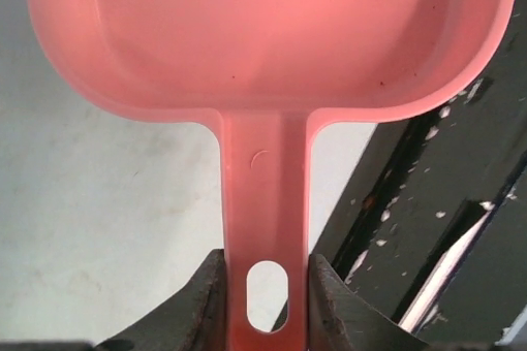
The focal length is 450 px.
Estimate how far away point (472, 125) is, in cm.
24.6
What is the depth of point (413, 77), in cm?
13.2
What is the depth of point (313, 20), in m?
0.14
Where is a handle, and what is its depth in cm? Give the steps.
Location: (265, 139)
Endpoints: (225, 247), (307, 247)
Size in the image = 307 - 225 = 82 px
Actual size ~ 2.4 cm
Distance from the camera = focal length * actual size / size in the image = 450 * 2.4 / 82 = 13.2 cm
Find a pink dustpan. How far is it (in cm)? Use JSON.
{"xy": [265, 49], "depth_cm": 13.8}
